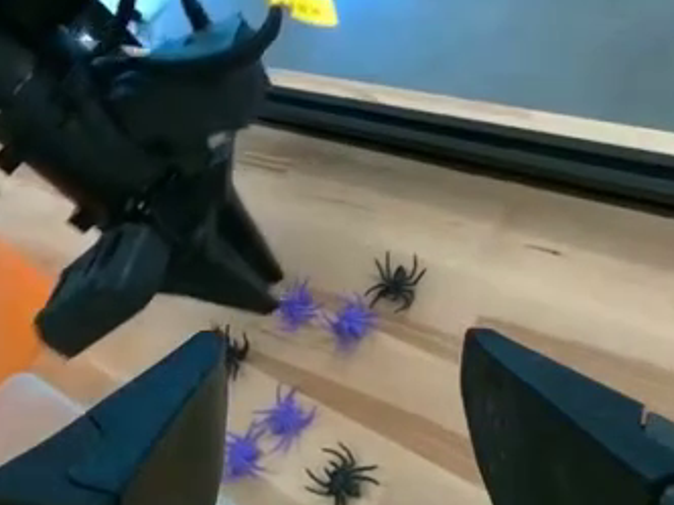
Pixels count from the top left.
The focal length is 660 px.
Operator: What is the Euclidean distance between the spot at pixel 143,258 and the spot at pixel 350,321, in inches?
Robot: 5.0 inches
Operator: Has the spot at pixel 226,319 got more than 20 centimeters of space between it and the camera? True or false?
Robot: true
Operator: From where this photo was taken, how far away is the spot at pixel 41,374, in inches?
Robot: 15.8 inches
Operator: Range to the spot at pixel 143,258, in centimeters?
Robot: 24.1 centimeters
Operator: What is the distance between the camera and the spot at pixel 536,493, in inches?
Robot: 3.3 inches
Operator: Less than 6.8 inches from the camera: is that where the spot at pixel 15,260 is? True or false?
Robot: false
